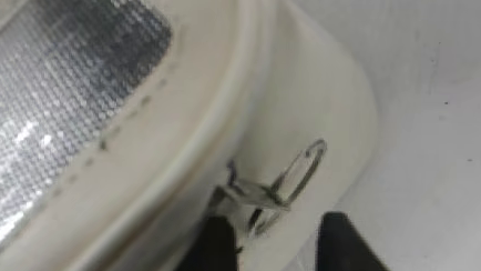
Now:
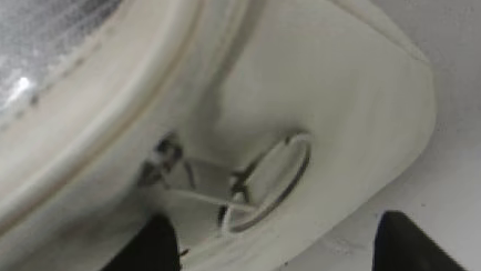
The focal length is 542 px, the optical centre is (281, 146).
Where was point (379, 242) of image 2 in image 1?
on the gripper
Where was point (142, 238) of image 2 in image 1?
on the gripper
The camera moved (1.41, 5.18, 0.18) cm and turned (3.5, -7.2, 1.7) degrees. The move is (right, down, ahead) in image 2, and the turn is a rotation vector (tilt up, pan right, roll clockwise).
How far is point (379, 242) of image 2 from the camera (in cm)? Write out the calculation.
Match in image 1: it moves with the camera, so can't triangulate
Depth by eye ≈ 11.3 cm
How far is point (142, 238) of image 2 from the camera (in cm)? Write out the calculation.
Match in image 1: it moves with the camera, so can't triangulate
Depth by eye ≈ 10.5 cm
